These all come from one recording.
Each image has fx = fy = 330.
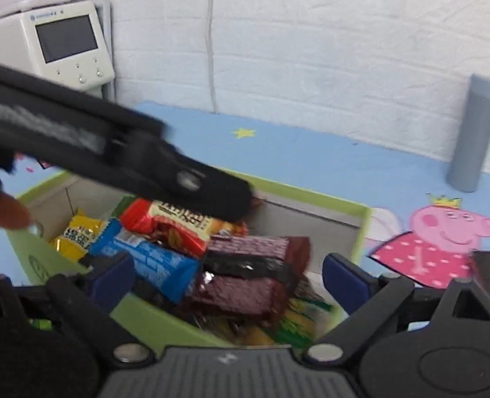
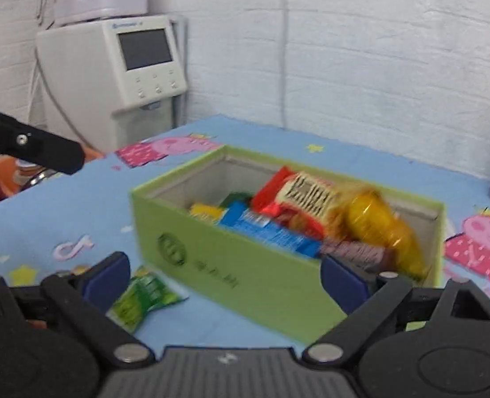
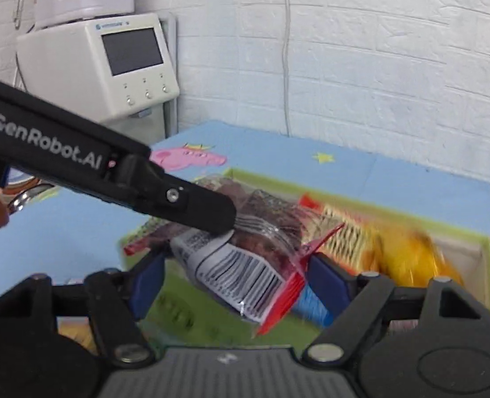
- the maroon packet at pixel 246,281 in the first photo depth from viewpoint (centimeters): 19
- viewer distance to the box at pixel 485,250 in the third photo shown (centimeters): 24
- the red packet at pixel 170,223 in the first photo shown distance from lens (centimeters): 25
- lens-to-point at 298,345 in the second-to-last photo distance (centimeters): 26
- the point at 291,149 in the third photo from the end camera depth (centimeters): 56
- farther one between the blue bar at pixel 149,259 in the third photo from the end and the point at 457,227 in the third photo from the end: point at 457,227 in the third photo from the end
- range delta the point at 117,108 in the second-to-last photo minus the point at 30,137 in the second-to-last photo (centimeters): 57
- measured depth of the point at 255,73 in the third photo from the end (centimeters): 63
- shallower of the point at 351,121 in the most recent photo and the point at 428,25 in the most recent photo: point at 428,25 in the most recent photo
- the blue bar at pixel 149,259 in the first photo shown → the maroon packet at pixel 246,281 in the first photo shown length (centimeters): 8
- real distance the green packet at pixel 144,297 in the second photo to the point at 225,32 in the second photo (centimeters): 69
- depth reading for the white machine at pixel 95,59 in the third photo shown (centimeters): 58
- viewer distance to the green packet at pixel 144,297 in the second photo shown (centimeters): 28
